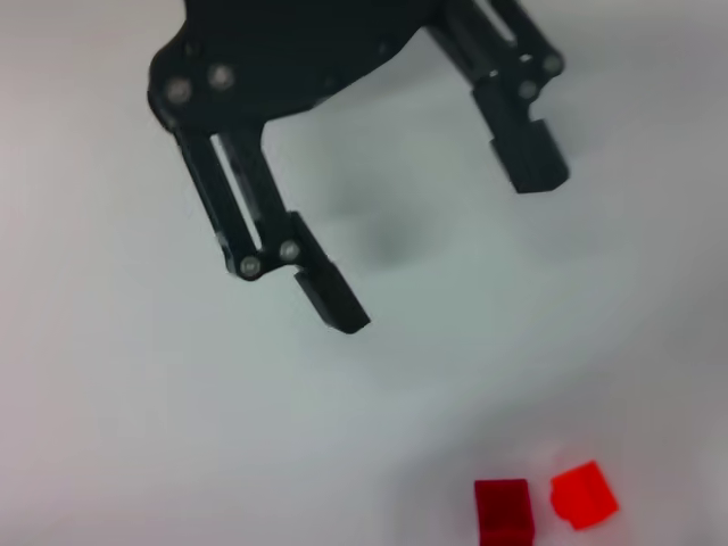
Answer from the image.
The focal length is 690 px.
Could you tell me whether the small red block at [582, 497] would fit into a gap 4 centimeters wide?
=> Yep
